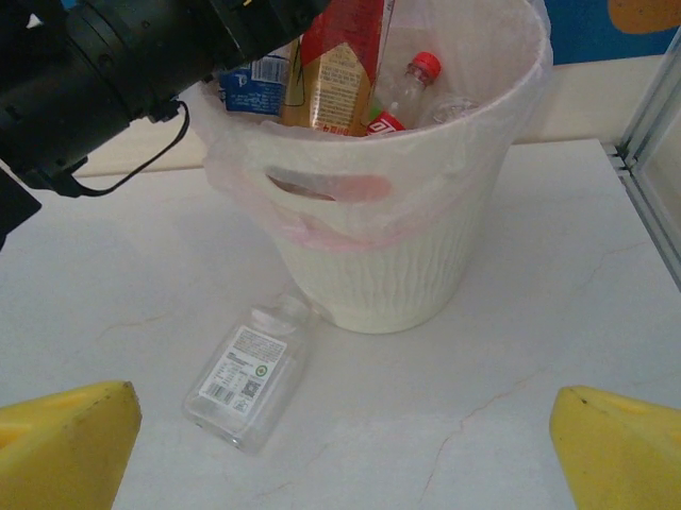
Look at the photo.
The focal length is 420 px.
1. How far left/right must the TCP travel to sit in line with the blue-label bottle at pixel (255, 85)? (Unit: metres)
0.069 m to the left
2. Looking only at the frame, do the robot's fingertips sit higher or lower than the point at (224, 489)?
higher
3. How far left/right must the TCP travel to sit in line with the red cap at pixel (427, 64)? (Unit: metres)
0.084 m to the right
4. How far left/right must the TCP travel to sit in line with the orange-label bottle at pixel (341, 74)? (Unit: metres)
0.002 m to the left
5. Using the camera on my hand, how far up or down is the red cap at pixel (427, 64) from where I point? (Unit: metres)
0.056 m up
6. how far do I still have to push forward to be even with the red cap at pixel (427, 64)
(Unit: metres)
0.390 m
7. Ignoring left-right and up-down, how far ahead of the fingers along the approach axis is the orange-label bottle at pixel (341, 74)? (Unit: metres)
0.280 m
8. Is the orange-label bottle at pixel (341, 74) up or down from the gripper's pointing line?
up
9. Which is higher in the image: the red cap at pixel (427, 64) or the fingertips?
the red cap at pixel (427, 64)
